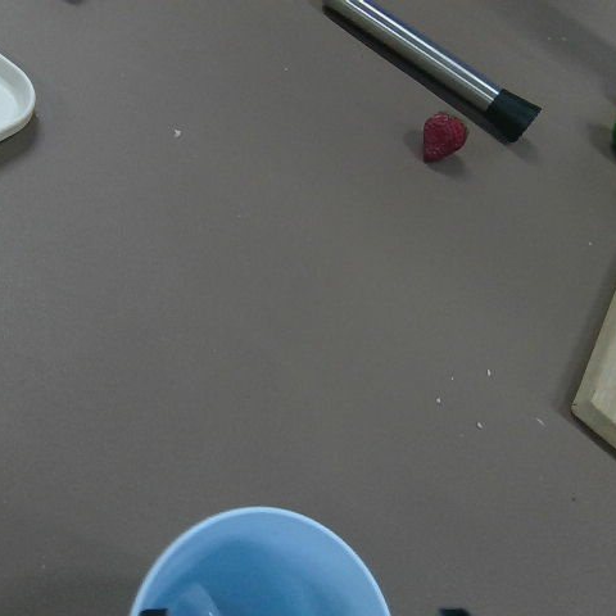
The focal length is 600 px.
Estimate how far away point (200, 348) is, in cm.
29.8
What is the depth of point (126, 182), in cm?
33.9
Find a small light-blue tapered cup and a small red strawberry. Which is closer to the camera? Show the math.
Small light-blue tapered cup: pixel (253, 561), depth ≈ 20.5 cm
Small red strawberry: pixel (444, 131), depth ≈ 42.9 cm
Depths: 20.5 < 42.9
Answer: small light-blue tapered cup
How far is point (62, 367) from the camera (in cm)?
27.0
